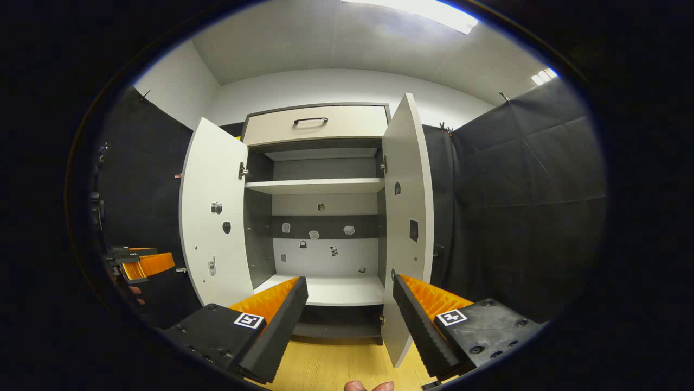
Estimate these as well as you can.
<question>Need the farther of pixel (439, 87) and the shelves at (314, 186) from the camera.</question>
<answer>Pixel (439, 87).</answer>
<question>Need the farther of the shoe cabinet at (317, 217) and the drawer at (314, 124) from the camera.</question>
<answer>The shoe cabinet.</answer>
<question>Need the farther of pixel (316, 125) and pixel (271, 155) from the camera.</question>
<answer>Pixel (271, 155).</answer>
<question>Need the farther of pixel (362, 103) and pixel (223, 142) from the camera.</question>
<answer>Pixel (362, 103).</answer>
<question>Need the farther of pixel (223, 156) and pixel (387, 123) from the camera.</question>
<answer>Pixel (387, 123).</answer>
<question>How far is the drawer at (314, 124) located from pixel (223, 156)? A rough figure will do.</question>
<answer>Approximately 10 cm.</answer>
